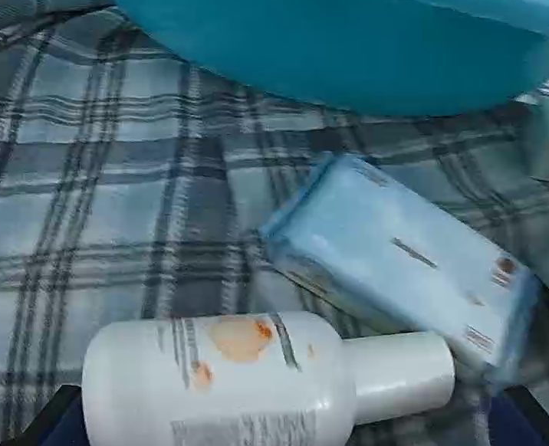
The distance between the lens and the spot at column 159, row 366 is 9.3 centimetres.
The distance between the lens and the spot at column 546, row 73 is 15.6 centimetres.
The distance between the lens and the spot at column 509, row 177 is 18.4 centimetres.
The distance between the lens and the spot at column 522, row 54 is 13.2 centimetres.
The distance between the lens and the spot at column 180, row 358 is 9.5 centimetres.
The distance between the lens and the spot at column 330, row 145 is 18.5 centimetres.
